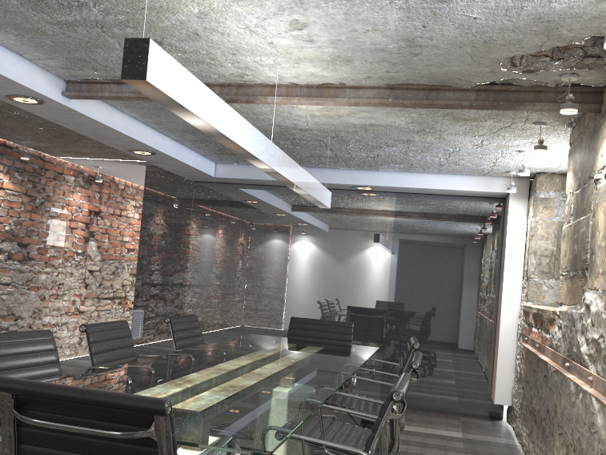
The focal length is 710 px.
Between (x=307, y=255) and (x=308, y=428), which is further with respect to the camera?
(x=307, y=255)

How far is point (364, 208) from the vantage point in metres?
6.89

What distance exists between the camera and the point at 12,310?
17.0 ft

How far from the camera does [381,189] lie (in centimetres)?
670

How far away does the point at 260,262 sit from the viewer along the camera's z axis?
7.04 m

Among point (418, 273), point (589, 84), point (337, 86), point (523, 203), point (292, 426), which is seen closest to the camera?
point (292, 426)

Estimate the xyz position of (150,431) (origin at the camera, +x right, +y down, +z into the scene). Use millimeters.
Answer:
(-360, 483, 1655)

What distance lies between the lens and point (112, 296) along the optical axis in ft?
22.2

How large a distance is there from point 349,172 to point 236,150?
3750 mm

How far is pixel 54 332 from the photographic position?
577cm

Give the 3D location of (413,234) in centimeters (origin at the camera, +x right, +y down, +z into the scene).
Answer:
(104, 7, 675)

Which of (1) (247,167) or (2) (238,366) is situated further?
(1) (247,167)

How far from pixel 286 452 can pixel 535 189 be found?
3216 mm

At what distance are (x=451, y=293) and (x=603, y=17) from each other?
14.1 ft

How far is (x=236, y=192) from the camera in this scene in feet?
23.5

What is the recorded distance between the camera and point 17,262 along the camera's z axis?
5.20m

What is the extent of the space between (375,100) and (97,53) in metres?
1.41

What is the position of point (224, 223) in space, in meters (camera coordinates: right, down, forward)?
(-0.79, -0.04, 7.14)

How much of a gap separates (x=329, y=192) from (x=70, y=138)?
2.38 metres

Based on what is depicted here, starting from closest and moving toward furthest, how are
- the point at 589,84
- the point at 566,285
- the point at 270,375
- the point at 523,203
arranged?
1. the point at 270,375
2. the point at 589,84
3. the point at 566,285
4. the point at 523,203

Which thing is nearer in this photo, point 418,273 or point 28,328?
point 28,328

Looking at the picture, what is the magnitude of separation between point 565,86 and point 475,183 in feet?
9.26

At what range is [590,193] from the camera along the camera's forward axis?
354 cm
